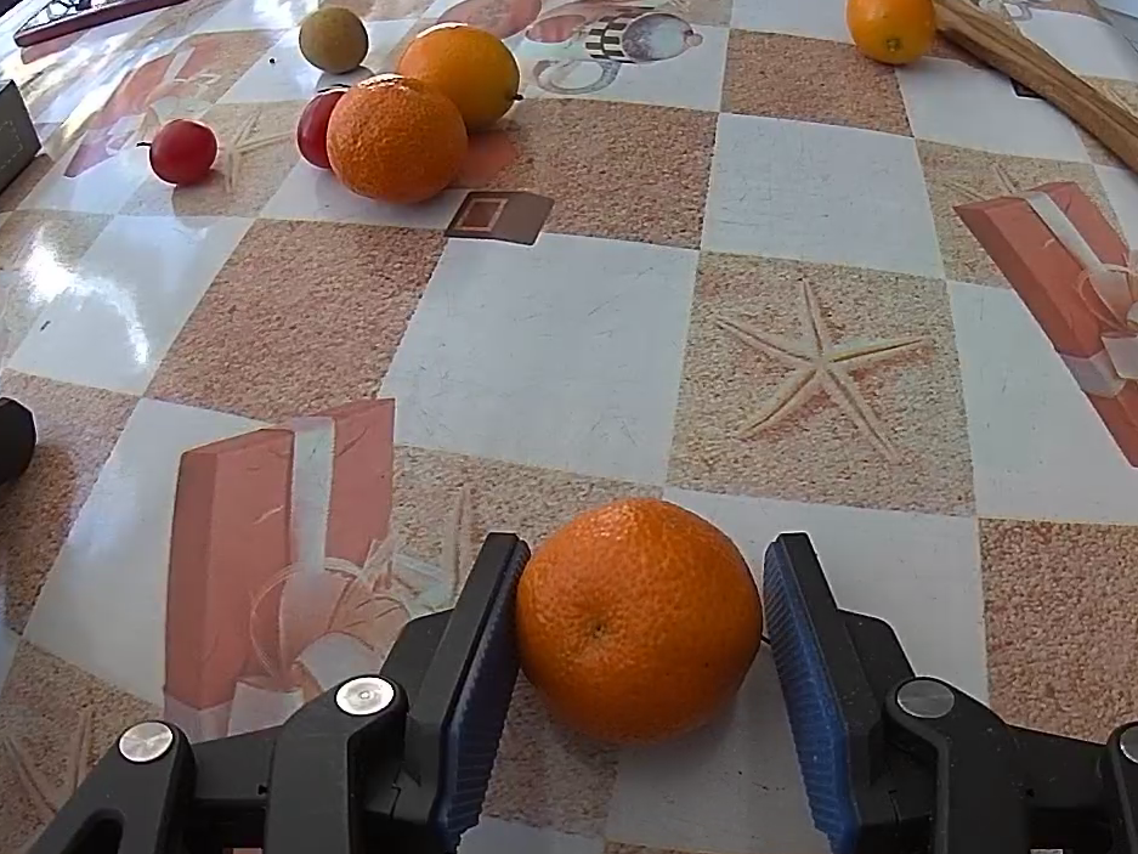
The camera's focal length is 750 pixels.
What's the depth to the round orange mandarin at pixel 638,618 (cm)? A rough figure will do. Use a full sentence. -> In camera coordinates, the round orange mandarin at pixel 638,618 has a depth of 9 cm.
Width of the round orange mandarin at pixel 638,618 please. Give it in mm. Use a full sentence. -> The true width of the round orange mandarin at pixel 638,618 is 34 mm.
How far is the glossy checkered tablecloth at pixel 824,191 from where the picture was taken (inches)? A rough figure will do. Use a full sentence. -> From the lens, the glossy checkered tablecloth at pixel 824,191 is about 8 in away.
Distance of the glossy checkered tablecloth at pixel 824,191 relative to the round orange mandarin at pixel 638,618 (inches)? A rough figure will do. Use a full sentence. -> Measured point to point, the round orange mandarin at pixel 638,618 and the glossy checkered tablecloth at pixel 824,191 are 6 in apart.
